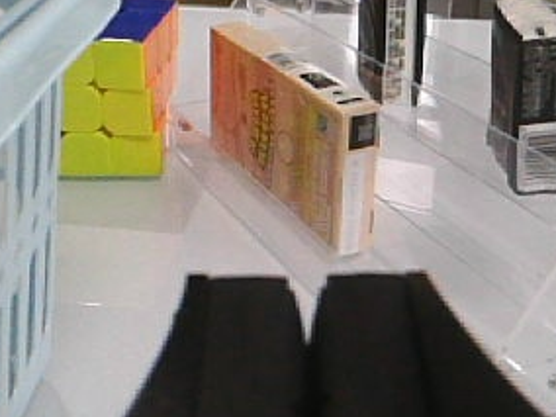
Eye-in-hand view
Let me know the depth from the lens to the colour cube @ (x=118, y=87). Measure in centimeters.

55.3 cm from the camera.

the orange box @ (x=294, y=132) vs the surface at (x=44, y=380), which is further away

My answer is the orange box @ (x=294, y=132).

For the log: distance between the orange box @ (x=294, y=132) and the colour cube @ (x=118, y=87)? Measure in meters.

About 0.112 m.

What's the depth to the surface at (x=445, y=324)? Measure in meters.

0.103 m from the camera.

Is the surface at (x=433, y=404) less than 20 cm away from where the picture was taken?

yes

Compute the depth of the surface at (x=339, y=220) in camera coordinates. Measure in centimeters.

It's about 49.6 cm away.

